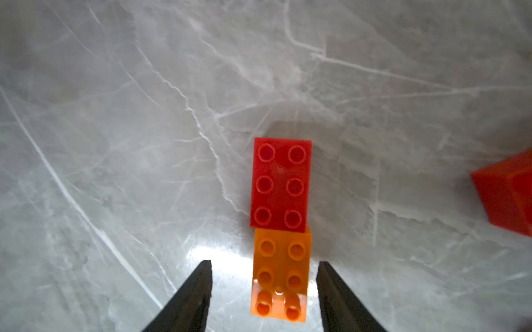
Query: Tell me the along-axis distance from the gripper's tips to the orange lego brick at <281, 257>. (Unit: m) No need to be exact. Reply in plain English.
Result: 0.01 m ahead.
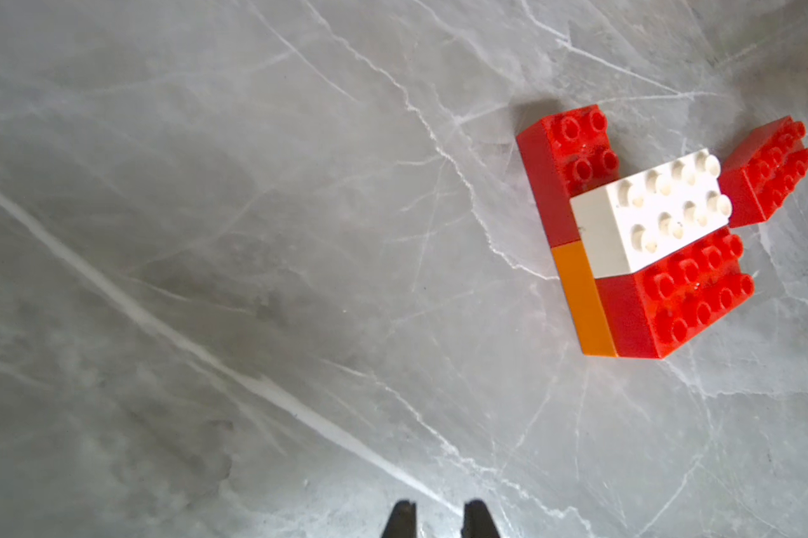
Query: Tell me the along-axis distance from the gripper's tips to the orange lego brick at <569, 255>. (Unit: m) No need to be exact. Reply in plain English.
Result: 0.10 m ahead.
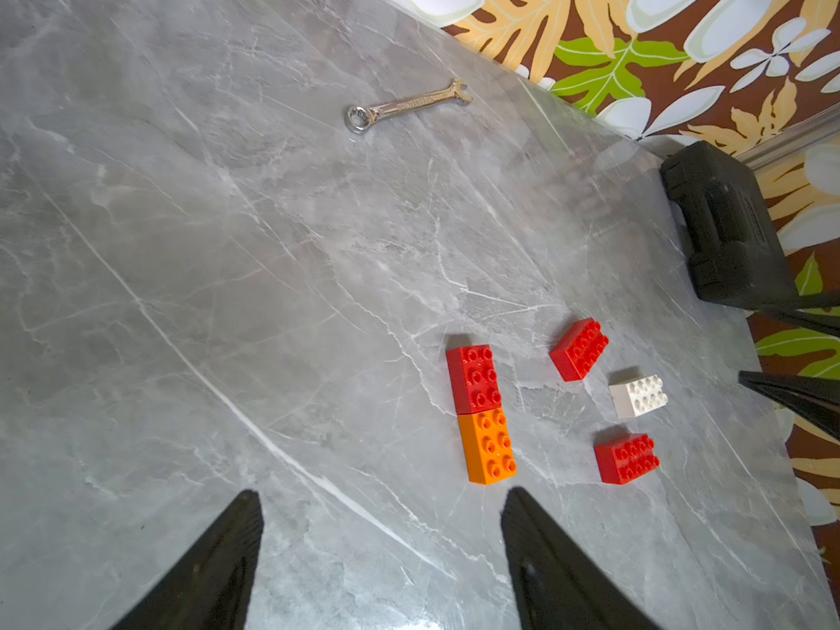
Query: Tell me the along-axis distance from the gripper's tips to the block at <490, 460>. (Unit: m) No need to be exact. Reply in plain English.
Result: 0.13 m ahead.
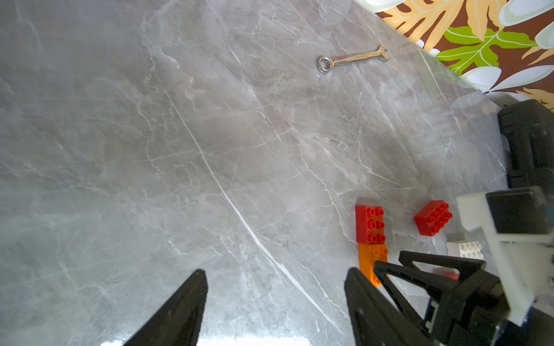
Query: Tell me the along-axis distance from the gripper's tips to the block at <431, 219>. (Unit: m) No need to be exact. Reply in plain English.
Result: 0.18 m ahead.
